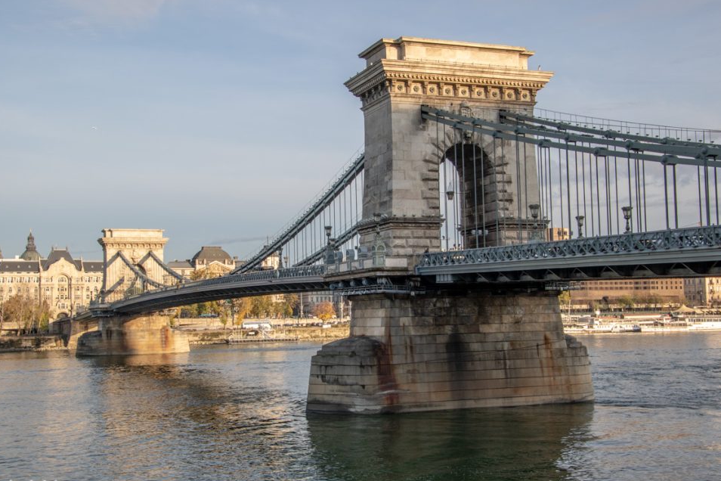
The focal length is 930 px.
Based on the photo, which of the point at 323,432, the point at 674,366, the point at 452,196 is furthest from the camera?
the point at 674,366

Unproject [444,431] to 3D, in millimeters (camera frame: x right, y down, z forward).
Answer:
(3448, 7807, 37926)

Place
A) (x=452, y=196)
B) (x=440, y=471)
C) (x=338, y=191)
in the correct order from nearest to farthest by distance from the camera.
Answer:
(x=440, y=471) < (x=452, y=196) < (x=338, y=191)

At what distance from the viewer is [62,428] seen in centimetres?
4561

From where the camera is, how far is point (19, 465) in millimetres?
35997

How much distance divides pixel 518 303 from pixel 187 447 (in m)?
17.0

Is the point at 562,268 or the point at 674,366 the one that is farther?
the point at 674,366

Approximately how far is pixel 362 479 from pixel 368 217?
689 inches

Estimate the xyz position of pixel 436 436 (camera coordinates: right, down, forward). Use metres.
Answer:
(3.04, 7.84, 37.05)

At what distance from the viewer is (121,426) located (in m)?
45.3

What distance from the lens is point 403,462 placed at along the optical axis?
3326cm

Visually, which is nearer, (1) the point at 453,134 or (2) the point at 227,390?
(1) the point at 453,134

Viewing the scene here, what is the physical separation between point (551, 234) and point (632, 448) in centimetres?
1212

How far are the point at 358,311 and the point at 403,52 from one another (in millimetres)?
12552

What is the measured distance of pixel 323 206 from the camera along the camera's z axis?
5897 cm

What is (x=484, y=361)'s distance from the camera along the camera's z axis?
43258mm

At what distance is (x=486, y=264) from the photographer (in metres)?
38.0

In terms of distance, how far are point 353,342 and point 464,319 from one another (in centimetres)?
545

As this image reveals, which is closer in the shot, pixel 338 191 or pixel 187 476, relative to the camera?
pixel 187 476

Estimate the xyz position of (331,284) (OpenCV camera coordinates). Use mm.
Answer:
(-1514, 2300, 48235)

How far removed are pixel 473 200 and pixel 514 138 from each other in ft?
21.2

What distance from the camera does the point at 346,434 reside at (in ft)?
125

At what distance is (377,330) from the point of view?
42.8 m
